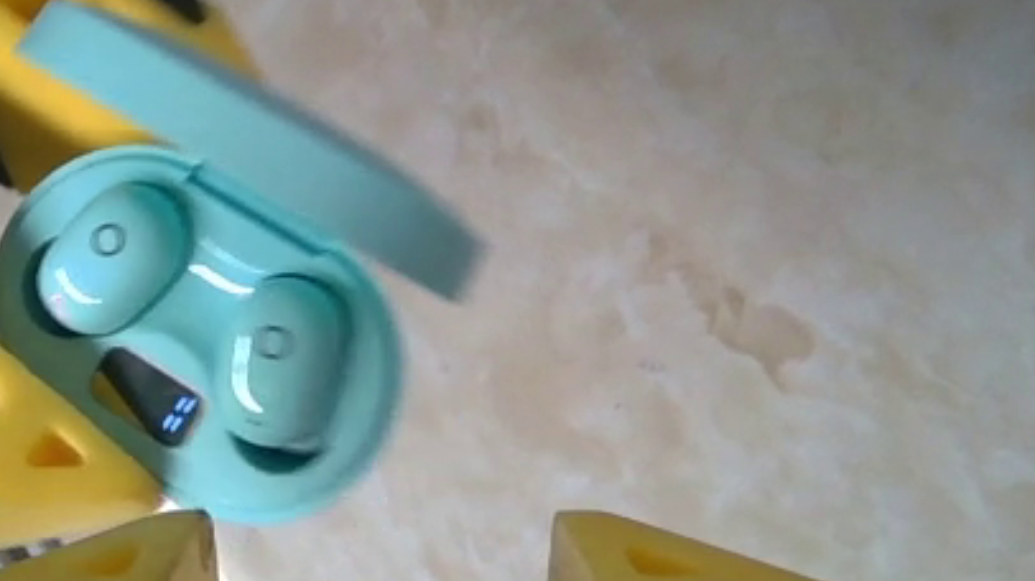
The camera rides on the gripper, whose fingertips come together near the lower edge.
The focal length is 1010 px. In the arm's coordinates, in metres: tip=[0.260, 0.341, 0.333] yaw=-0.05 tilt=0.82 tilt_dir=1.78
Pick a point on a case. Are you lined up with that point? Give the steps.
Case: at (330, 442)
Where the gripper would land, going straight down: (596, 540)
Offset right in the image ≈ -0.015 m
Offset up in the image ≈ 0.013 m
Image right, in the arm's axes = (cos(yaw), sin(yaw)) = (cos(-0.05), sin(-0.05)) = (0.999, -0.050)
Image up, in the arm's axes = (-sin(yaw), cos(yaw)) = (0.050, 0.999)
Move = offset right * image right + offset up * image up = -0.015 * (0.999, -0.050) + 0.013 * (0.050, 0.999) = (-0.014, 0.014) m
Goal = tip + move = (0.260, 0.341) + (-0.014, 0.014) = (0.246, 0.355) m
Distance to move = sqrt((-0.014)^2 + 0.014^2) = 0.01980 m
Lined up (within 0.02 m)? 0.01980 < 0.02, so yes
